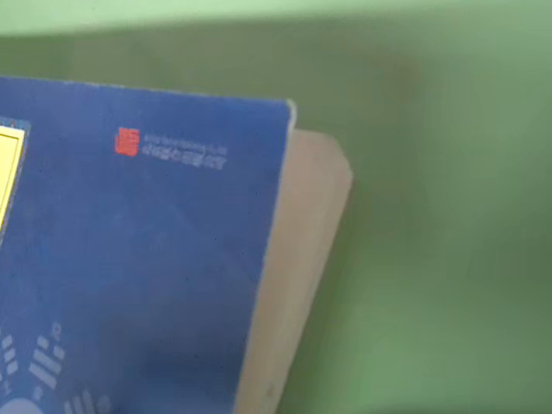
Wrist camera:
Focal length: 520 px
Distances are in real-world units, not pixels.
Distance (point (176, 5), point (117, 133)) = 64 mm
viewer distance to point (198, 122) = 108 mm
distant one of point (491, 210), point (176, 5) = point (176, 5)
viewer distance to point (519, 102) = 119 mm
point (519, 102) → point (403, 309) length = 44 mm
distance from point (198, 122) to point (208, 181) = 13 mm
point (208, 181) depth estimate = 104 mm
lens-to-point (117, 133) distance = 117 mm
